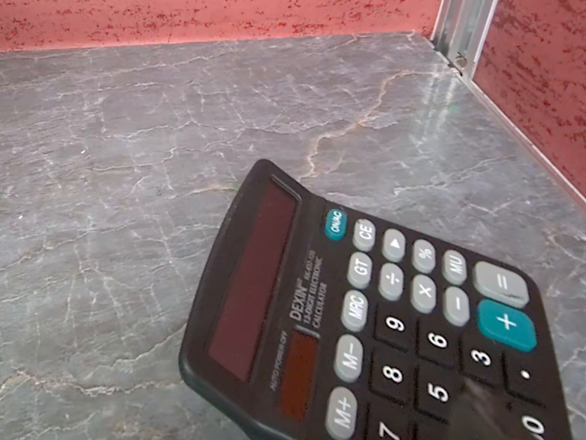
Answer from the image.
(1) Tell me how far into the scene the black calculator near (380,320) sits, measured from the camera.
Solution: approximately 23.0 cm
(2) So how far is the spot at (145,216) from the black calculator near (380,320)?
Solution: approximately 13.6 cm
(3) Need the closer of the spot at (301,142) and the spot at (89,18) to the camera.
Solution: the spot at (301,142)
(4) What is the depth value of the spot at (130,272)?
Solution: approximately 25.7 cm
